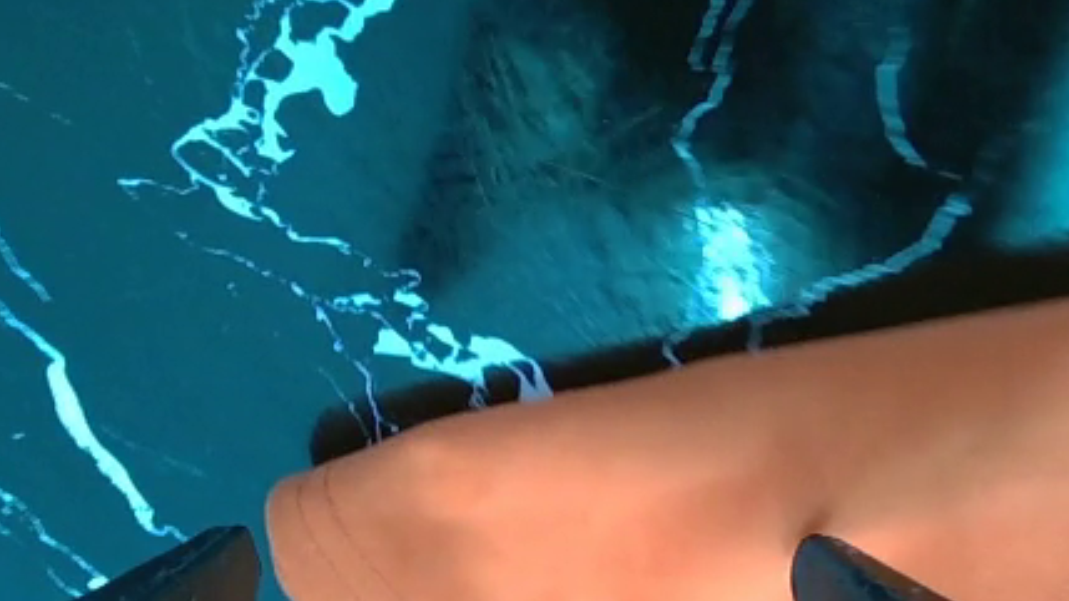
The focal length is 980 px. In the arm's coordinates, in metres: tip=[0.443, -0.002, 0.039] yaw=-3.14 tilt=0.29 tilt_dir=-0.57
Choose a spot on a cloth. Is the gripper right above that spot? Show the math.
Cloth: at (933, 492)
Spot straight below the gripper: (552, 472)
Error right in the picture ≈ 0.059 m
Error up in the picture ≈ 0.007 m (as if seen from straight overhead; perspective puts the point's pixel below the landing spot)
Picture right, in the arm's axes = (cos(yaw), sin(yaw)) = (cos(-3.14), sin(-3.14)) = (-1.000, -0.002)
Picture up, in the arm's axes = (-sin(yaw), cos(yaw)) = (0.002, -1.000)
Move = error right × picture right + error up × picture up = 0.059 × (-1.000, -0.002) + 0.007 × (0.002, -1.000) = (-0.059, -0.007) m
New position = tip + move = (0.443, -0.002) + (-0.059, -0.007) = (0.384, -0.009) m
Length of the move = √((-0.059)² + (-0.007)²) = 0.059 m
Lined up (within 0.02 m)? 0.059 ≥ 0.02, so no
